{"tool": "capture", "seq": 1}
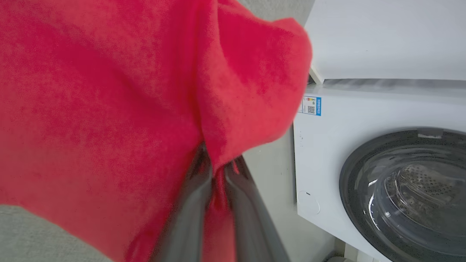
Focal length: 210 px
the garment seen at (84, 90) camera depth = 117 millimeters
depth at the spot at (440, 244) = 562 millimeters
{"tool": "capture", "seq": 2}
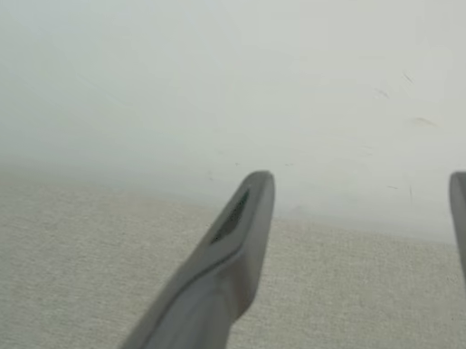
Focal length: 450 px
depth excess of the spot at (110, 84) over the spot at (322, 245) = 204 millimeters
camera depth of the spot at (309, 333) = 317 millimeters
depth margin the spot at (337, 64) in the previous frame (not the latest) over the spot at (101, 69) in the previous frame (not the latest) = 616 millimeters
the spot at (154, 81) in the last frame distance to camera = 591 millimeters
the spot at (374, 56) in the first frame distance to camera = 636 millimeters
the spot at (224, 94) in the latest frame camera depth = 566 millimeters
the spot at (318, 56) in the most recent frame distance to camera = 504 millimeters
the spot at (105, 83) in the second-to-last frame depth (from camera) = 119 millimeters
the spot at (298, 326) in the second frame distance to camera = 322 millimeters
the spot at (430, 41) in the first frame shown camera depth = 521 millimeters
